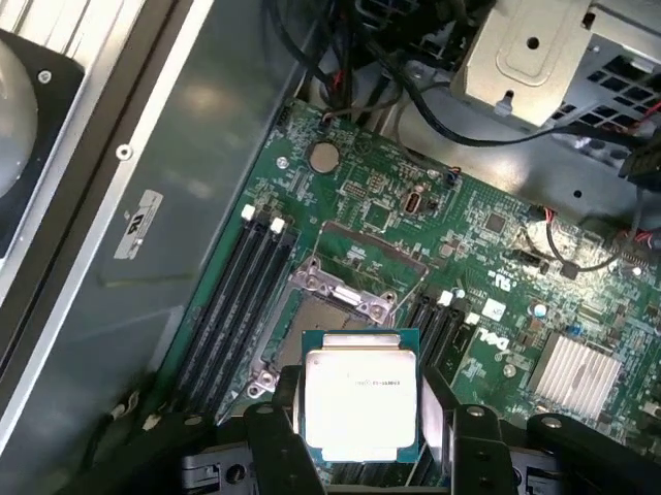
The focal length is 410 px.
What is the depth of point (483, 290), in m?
0.271
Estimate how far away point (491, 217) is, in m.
0.271
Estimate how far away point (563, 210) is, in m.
0.285
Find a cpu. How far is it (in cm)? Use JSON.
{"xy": [363, 396], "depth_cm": 14.1}
